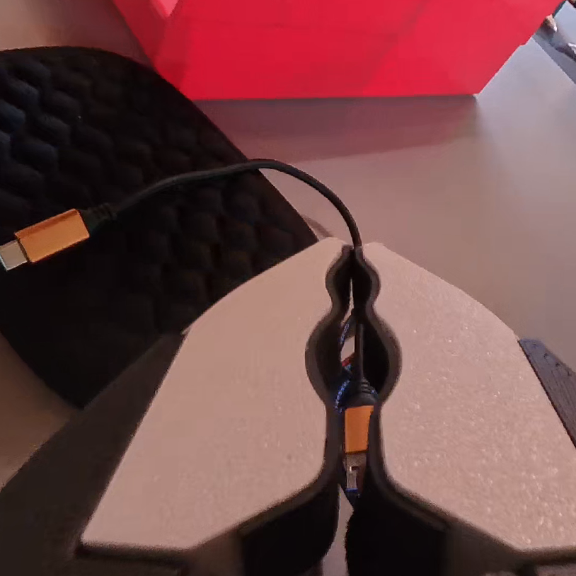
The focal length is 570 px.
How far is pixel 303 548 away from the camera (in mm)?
73

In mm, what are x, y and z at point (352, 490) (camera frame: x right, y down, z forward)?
(25, 72, 204)

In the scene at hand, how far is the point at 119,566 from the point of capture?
6.5 cm

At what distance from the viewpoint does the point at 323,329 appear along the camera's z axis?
0.322 feet

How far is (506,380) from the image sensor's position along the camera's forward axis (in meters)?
0.084

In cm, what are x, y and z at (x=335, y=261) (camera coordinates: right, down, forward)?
(1.1, -0.6, 11.6)

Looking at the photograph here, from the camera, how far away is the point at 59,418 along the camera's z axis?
0.629 feet

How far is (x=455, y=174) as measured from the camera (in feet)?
1.192

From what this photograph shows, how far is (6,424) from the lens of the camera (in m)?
0.186

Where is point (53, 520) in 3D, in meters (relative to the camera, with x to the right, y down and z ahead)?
(-0.027, 0.027, 0.071)

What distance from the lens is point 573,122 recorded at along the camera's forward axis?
0.493 meters

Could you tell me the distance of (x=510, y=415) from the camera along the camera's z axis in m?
0.079
